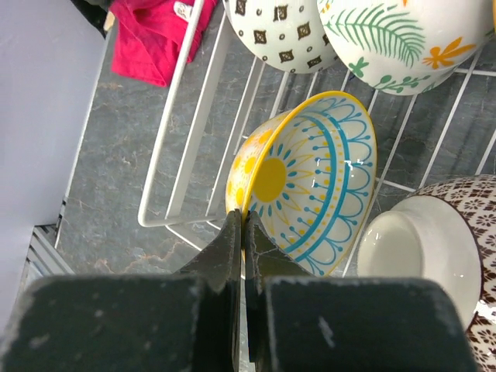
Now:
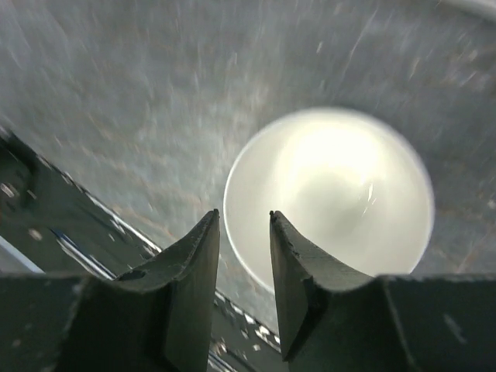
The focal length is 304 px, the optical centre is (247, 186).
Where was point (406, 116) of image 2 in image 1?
out of view
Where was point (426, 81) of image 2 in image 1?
out of view
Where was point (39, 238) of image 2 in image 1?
out of view
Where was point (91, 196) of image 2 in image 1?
out of view
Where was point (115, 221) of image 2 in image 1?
out of view
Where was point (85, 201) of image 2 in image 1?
out of view
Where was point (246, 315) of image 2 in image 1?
out of view
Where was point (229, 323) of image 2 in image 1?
out of view
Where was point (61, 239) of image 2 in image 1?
out of view
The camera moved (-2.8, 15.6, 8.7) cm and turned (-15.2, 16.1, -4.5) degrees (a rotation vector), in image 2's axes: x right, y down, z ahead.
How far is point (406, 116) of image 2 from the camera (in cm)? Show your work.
In image 1: out of view, so can't triangulate
Depth by eye ≈ 20.8 cm
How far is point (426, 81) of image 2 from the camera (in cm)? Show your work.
In image 1: out of view, so can't triangulate
Depth by eye ≈ 20.1 cm
